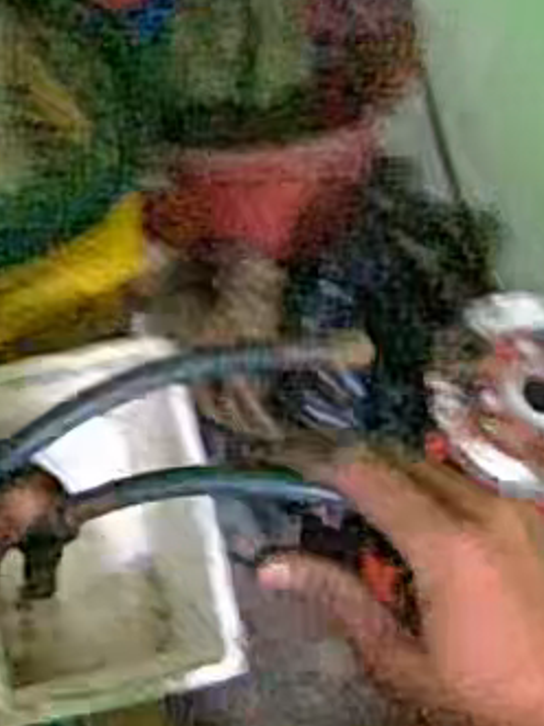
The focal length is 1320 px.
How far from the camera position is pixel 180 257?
1.464 meters

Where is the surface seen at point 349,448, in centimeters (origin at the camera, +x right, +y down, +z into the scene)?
(8.3, 9.3, 142.5)

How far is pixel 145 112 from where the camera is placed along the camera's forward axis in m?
1.441

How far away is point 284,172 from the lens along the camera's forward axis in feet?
4.767

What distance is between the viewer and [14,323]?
1402 millimetres

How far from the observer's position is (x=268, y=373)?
1.441m

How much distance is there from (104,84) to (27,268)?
0.700 feet

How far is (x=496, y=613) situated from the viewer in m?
0.422

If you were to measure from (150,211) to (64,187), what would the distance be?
0.098 meters

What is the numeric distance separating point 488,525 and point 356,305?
3.342 feet

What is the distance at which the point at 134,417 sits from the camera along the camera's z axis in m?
1.440

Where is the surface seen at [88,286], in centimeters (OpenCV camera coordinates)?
(-20.0, -8.3, 143.6)

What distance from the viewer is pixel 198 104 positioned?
1.452m

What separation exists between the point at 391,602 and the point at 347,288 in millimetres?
1021

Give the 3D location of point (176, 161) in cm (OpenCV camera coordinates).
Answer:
(-10.5, -21.9, 145.0)

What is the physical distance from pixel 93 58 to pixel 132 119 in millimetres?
76

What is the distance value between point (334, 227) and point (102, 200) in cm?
25.3

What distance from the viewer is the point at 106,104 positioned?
4.670 feet
